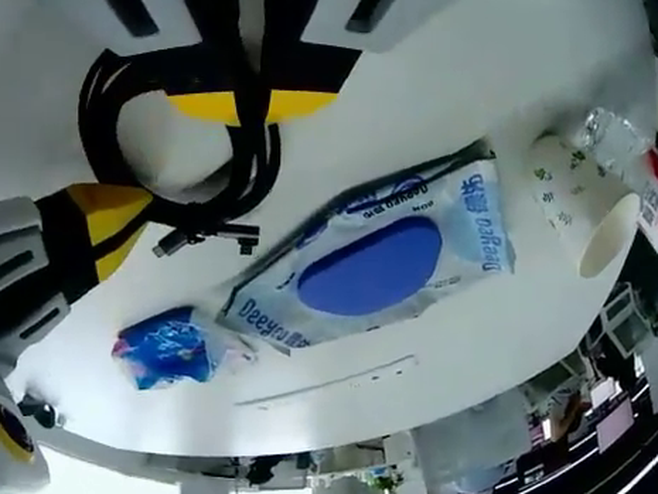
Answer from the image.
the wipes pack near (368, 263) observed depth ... 20cm
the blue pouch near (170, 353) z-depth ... 26cm
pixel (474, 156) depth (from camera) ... 17cm
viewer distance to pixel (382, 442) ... 441cm
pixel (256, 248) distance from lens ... 20cm
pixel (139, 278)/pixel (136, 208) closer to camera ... pixel (136, 208)
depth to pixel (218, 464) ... 201cm
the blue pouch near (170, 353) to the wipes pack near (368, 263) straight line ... 21cm
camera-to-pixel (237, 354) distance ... 28cm
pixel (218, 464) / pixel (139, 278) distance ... 275cm
